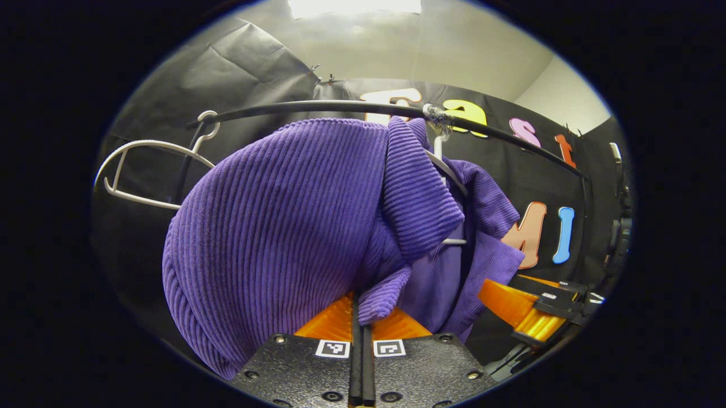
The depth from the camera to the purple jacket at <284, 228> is 8.7 cm.
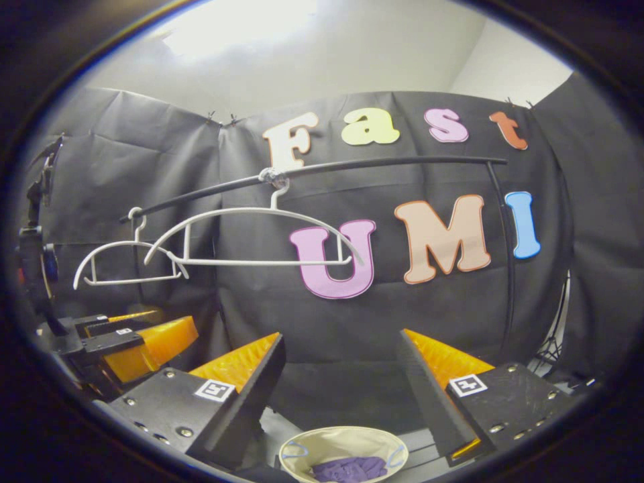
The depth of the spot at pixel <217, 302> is 74.7 cm.
